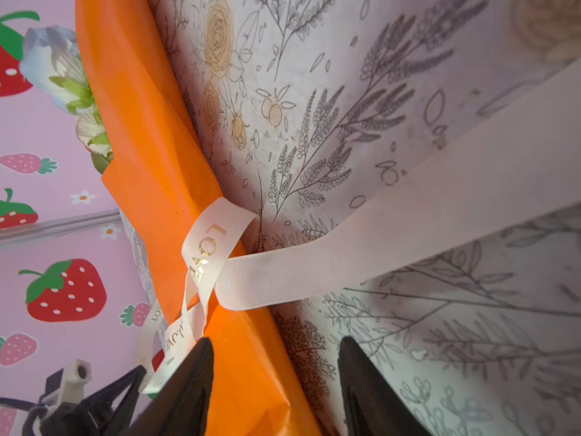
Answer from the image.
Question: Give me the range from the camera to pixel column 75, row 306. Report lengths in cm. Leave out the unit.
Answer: 65.1

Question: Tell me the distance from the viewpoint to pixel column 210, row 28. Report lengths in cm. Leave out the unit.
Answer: 15.4

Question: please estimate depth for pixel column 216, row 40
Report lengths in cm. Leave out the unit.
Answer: 15.2

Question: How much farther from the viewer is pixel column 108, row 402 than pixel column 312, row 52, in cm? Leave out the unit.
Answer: 23.2

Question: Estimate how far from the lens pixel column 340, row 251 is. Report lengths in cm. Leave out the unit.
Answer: 11.4

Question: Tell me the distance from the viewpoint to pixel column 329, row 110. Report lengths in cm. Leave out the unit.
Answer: 10.2

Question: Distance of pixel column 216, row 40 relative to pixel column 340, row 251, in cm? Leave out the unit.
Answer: 14.5

